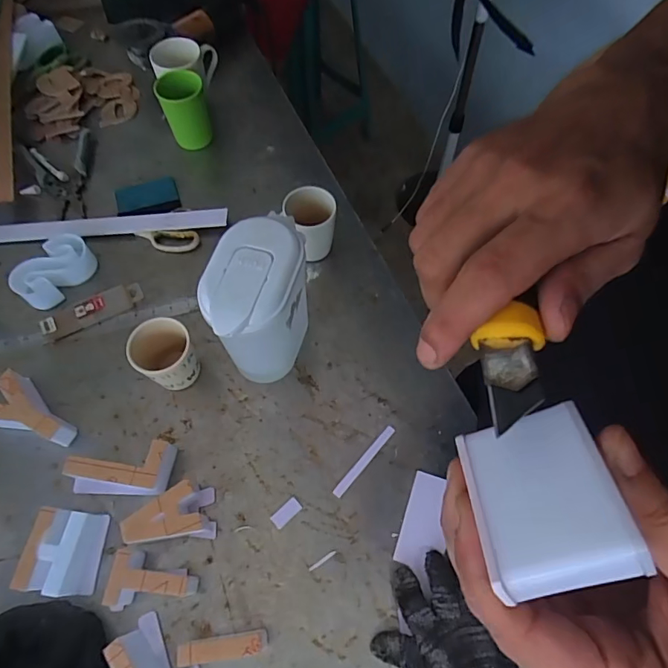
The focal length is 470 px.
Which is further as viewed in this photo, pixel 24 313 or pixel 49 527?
pixel 24 313

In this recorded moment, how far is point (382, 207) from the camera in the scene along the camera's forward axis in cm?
182.8

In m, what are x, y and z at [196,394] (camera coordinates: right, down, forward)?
(-0.185, 0.081, 0.628)

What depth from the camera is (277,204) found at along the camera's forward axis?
31.46 inches

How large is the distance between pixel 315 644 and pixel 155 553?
0.686ft

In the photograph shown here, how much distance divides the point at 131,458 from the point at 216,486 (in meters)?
0.117

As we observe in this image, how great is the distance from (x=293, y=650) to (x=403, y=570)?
0.143 m

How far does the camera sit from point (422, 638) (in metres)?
0.481

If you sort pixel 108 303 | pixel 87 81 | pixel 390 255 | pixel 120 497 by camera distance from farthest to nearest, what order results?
pixel 390 255, pixel 87 81, pixel 108 303, pixel 120 497

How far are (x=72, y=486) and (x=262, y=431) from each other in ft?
0.780

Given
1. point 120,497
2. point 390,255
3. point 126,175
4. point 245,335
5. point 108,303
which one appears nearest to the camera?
point 245,335

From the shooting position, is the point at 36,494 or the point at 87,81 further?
the point at 87,81

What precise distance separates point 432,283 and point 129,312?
0.591 metres

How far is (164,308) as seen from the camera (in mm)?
686

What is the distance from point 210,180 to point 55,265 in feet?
0.897

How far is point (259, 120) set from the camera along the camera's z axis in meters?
0.852

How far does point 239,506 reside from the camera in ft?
1.853

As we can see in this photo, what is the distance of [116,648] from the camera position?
0.467 m

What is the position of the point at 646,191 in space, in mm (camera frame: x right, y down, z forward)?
(121, -55, 182)

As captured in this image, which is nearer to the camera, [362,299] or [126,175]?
[362,299]

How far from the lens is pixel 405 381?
0.627 metres

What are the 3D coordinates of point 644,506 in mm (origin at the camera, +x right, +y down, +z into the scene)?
(102, 57, 154)

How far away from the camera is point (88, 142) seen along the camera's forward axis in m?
0.849
